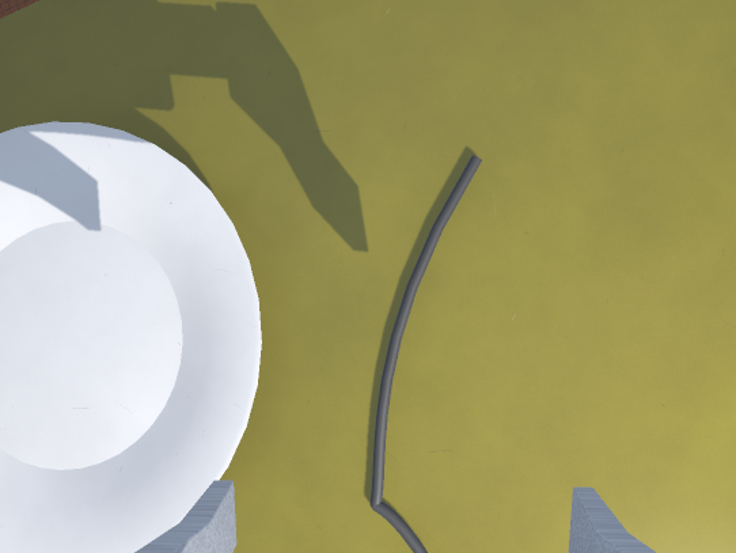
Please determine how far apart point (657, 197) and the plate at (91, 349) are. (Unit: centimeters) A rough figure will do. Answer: 29
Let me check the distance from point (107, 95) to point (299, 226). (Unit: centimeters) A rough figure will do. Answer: 13
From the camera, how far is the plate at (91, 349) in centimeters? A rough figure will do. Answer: 28
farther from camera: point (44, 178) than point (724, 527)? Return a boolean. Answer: True
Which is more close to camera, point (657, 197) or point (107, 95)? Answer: point (657, 197)
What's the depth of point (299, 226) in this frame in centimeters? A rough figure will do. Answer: 27
